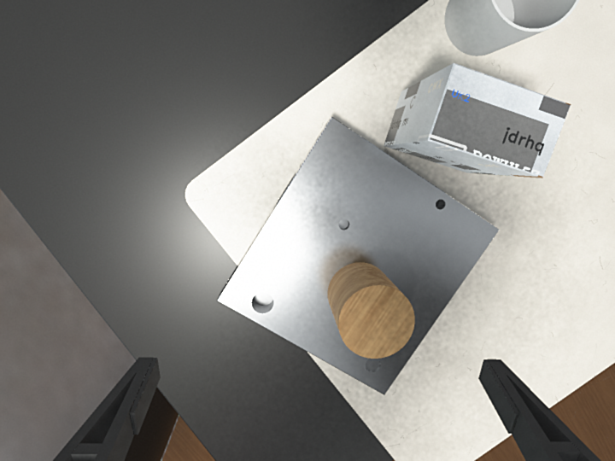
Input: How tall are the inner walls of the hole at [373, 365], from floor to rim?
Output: 0.3 cm
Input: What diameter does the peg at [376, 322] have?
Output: 4.9 cm
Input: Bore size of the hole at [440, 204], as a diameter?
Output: 0.8 cm
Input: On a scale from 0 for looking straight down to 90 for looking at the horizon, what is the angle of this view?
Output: 10 deg
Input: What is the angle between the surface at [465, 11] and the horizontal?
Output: 88 deg
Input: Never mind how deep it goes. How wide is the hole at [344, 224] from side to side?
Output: 0.8 cm
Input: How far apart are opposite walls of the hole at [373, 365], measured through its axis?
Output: 1.2 cm
